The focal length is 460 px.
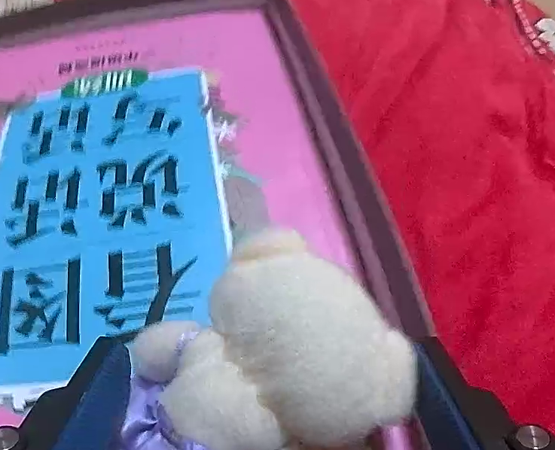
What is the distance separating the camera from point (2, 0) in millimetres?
346

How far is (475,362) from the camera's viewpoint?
15.3 cm

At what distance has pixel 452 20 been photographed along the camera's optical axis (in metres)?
0.285

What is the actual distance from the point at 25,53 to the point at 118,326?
212mm

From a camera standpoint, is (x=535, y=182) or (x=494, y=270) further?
(x=535, y=182)

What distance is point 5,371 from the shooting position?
0.148 meters

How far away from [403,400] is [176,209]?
12.4 cm

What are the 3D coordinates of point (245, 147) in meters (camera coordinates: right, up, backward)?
(-0.015, 0.036, -0.214)

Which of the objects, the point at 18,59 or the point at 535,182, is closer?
the point at 535,182

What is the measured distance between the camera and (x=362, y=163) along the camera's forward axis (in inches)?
6.74

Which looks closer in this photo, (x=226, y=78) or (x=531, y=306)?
(x=531, y=306)

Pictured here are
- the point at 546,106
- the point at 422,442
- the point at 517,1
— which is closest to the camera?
the point at 422,442

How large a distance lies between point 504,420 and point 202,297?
0.383 ft

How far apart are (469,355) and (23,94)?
268mm

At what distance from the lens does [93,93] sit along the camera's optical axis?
0.786 feet

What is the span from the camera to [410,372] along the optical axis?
0.107 m

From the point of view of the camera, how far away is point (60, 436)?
0.076 m

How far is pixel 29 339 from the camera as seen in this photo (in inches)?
6.14

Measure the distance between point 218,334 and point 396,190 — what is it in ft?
0.372

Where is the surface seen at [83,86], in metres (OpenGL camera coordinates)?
(-0.112, 0.080, -0.244)

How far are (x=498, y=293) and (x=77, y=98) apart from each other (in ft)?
0.764

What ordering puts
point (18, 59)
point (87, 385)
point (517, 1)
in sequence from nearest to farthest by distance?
point (87, 385) < point (18, 59) < point (517, 1)

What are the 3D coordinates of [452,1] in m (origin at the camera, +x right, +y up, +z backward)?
(0.133, 0.168, -0.306)
